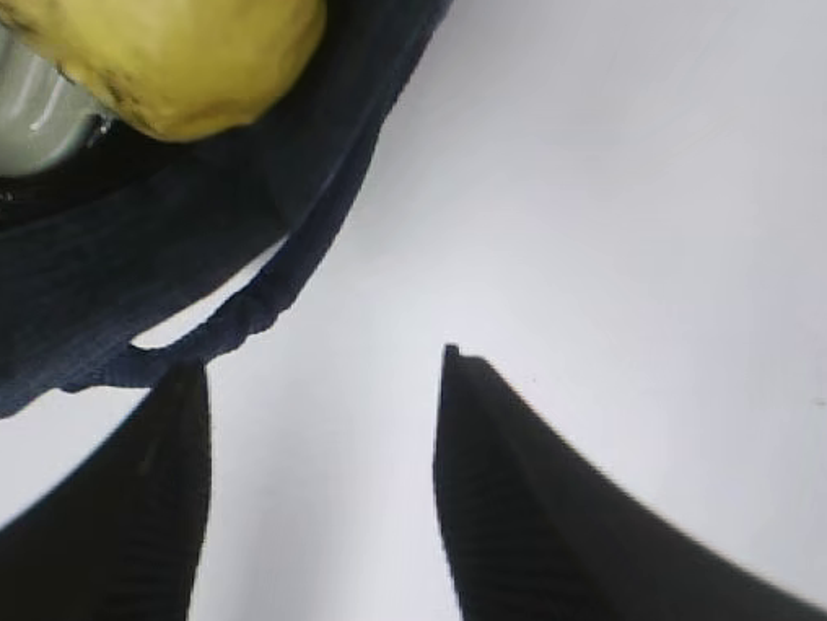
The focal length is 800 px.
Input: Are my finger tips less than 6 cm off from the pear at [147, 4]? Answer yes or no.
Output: no
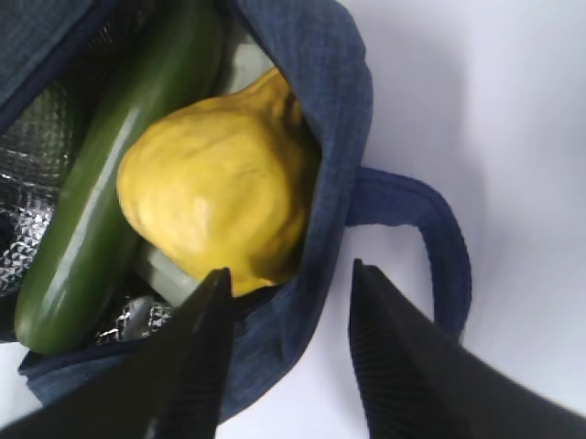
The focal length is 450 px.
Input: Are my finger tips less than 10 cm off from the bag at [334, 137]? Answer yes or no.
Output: yes
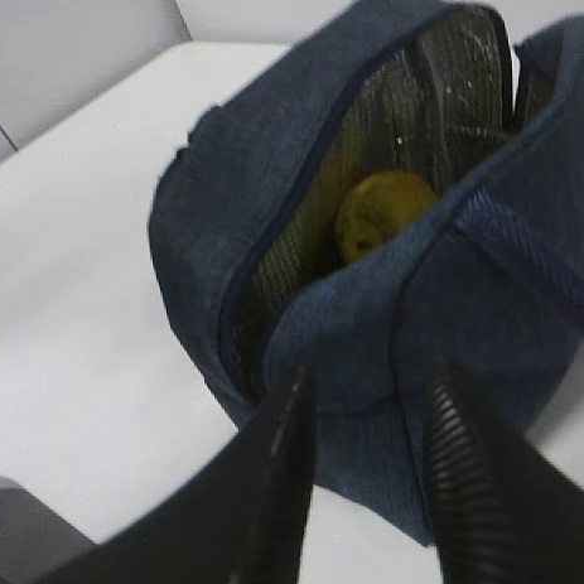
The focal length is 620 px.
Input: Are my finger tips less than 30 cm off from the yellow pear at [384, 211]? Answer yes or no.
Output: yes
